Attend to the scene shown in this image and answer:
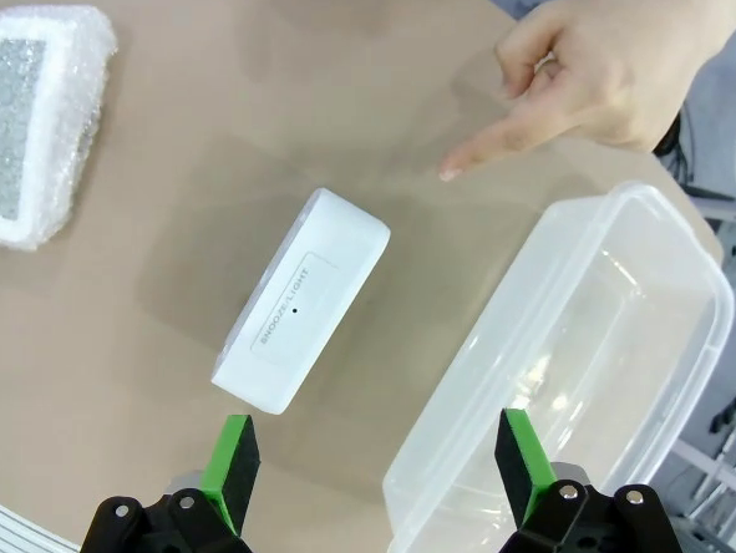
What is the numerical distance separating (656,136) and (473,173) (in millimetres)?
162

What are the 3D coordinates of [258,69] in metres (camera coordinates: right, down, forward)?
(-0.075, -0.142, 0.283)

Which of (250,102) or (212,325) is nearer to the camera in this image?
(250,102)

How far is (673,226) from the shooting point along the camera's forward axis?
0.27m

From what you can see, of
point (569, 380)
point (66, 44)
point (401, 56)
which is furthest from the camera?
point (569, 380)

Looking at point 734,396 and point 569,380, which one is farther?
point 734,396

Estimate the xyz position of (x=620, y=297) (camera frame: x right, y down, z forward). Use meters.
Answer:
(0.246, 0.018, 0.395)

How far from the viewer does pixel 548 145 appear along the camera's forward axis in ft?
1.13

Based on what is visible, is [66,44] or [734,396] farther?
[734,396]

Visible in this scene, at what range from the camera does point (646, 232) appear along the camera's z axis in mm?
298

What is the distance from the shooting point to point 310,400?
1.115 ft

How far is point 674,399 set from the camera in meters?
0.33

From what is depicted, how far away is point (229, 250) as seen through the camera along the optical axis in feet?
1.00

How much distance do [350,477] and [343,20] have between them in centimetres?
36.2

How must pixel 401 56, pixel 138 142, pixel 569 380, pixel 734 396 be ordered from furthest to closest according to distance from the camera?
pixel 734 396 > pixel 569 380 > pixel 401 56 > pixel 138 142

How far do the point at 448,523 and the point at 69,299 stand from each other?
1.295 ft

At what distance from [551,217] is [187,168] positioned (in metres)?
0.27

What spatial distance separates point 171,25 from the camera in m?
0.26

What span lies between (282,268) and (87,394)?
20.0 cm

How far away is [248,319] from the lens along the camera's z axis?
0.806ft

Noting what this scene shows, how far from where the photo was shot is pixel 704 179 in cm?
156.4

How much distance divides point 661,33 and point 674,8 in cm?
2.1

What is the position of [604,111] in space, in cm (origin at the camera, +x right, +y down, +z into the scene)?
(10.1, -7.2, 16.8)
